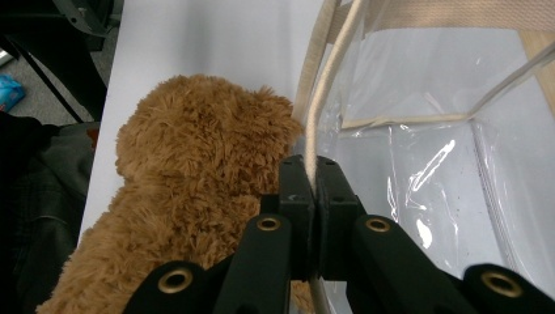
camera depth of the spot at pixel (539,105): 32.0 cm
the spot at pixel (293,183) to the spot at pixel (56,173) dist: 40.8 cm
range delta the spot at pixel (503,45) minus the spot at pixel (114,230): 20.0 cm
depth reading for the spot at pixel (293,183): 8.9 cm
the spot at pixel (194,164)/the spot at pixel (56,173) closer to camera: the spot at pixel (194,164)
range to the spot at pixel (42,16): 33.4 cm
